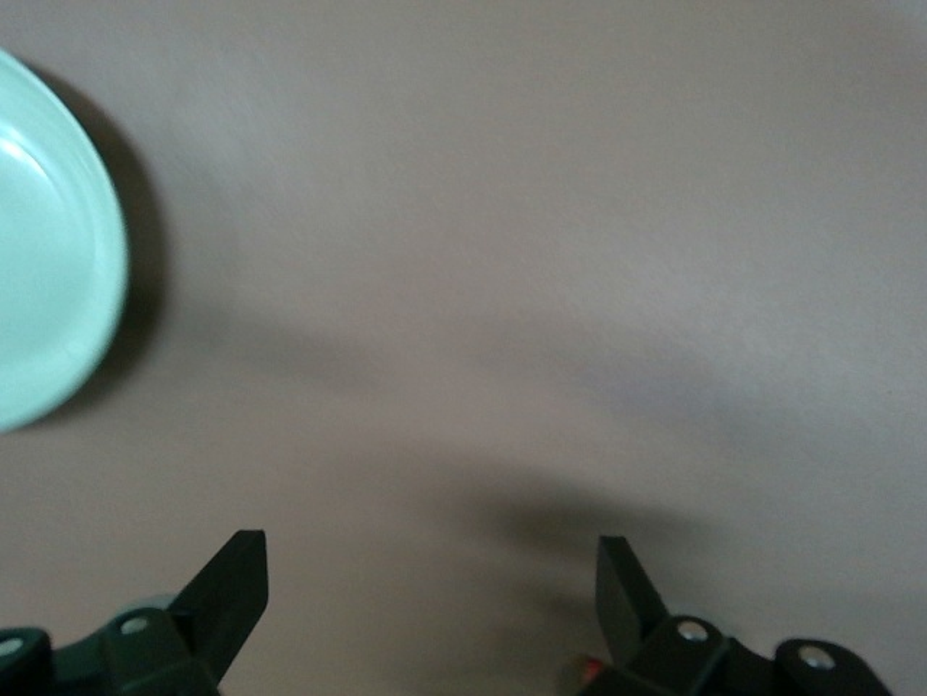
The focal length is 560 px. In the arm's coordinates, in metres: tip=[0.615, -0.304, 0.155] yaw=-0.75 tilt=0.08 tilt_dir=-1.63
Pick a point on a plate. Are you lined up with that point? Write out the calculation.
Plate: at (44, 261)
Spot straight below the gripper: (436, 423)
Gap right in the image ≈ -0.201 m
Gap up in the image ≈ 0.094 m
Image right, in the arm's axes = (cos(yaw), sin(yaw)) = (cos(-0.75), sin(-0.75)) = (0.732, -0.682)
Image up, in the arm's axes = (-sin(yaw), cos(yaw)) = (0.682, 0.732)
Move = gap right × image right + gap up × image up = -0.201 × (0.732, -0.682) + 0.094 × (0.682, 0.732) = (-0.083, 0.206) m
Target = tip + move = (0.615, -0.304) + (-0.083, 0.206) = (0.532, -0.098) m
Length of the move = √((-0.083)² + 0.206²) = 0.222 m
Lined up (within 0.02 m)? 0.222 ≥ 0.02, so no
